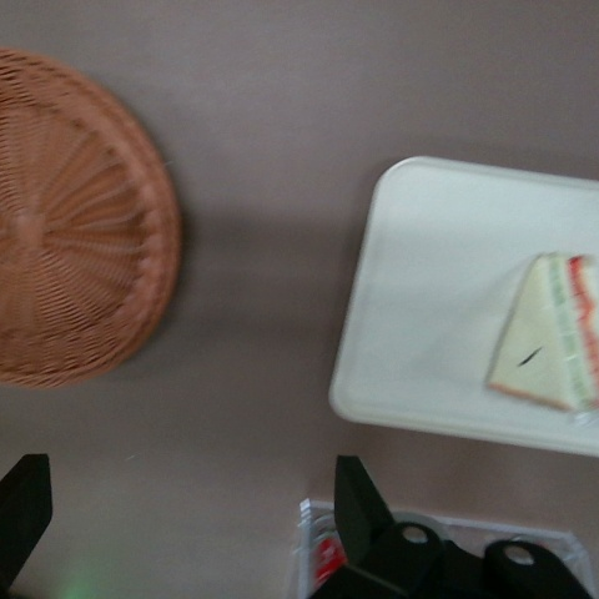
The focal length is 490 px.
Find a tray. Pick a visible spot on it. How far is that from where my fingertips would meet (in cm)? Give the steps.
Where the fingertips would meet: at (197, 461), depth ~ 16.3 cm
Tray: at (429, 286), depth ~ 46.4 cm
Forward = object depth - fingertip depth = 46.4 - 16.3 = 30.1 cm
Right of the fingertips ~ 20.1 cm
Down from the fingertips ~ -7.1 cm
Distance = sqrt(forward**2 + right**2 + down**2) = sqrt(30.1**2 + 20.1**2 + (-7.1)**2) = 36.9 cm
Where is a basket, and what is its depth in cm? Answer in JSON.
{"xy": [19, 211], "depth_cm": 45.2}
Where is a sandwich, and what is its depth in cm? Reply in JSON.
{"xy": [554, 337], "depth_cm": 41.3}
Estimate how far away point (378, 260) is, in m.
0.46
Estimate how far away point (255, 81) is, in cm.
41.6
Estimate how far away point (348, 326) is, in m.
0.48
